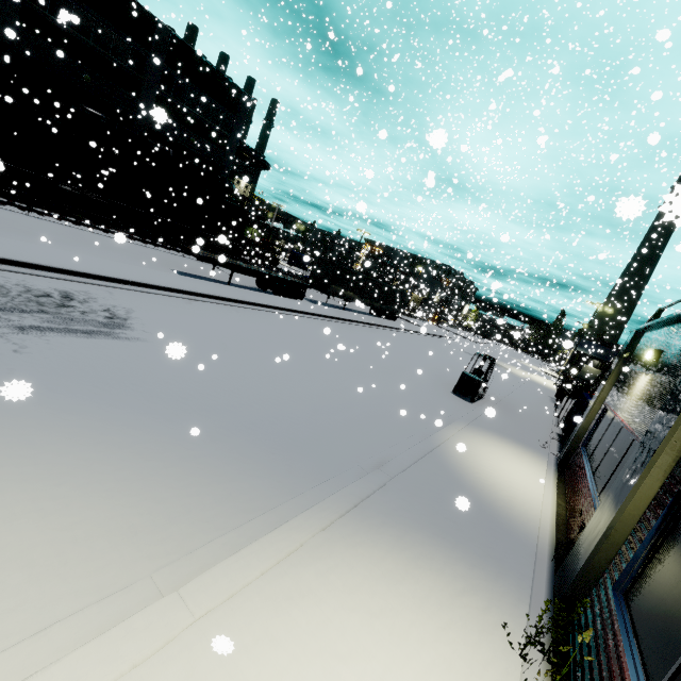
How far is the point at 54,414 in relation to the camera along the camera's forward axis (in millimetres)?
5012

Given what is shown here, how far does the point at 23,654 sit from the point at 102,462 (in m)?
2.30

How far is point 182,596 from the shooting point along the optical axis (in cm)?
307

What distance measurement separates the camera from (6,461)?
3990 mm

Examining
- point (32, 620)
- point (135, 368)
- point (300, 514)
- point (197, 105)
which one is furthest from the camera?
point (197, 105)

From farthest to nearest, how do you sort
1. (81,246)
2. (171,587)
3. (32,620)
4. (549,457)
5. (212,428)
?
(81,246) > (549,457) > (212,428) > (171,587) > (32,620)

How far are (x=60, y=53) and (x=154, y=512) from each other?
44.6ft

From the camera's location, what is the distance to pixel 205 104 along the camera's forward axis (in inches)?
1183

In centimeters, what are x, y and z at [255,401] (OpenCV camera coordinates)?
(-194, 140, 782)

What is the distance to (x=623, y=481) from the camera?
4957 millimetres

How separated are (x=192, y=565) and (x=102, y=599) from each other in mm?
799

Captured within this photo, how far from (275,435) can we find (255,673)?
4137 millimetres

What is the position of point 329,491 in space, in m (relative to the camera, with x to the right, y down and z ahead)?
(-0.18, 2.49, 5.64)

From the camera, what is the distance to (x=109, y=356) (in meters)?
7.20

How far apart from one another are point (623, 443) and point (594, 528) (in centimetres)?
331

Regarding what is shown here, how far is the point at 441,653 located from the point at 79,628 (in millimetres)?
3349

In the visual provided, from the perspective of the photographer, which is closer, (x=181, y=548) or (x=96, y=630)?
(x=96, y=630)

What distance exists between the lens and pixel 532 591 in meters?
5.16

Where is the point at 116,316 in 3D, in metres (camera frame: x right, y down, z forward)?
(-6.23, -0.67, 9.47)

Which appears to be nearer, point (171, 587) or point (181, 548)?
point (171, 587)

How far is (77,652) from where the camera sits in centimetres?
243

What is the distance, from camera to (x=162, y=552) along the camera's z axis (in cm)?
367

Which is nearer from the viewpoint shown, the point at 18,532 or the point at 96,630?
the point at 96,630
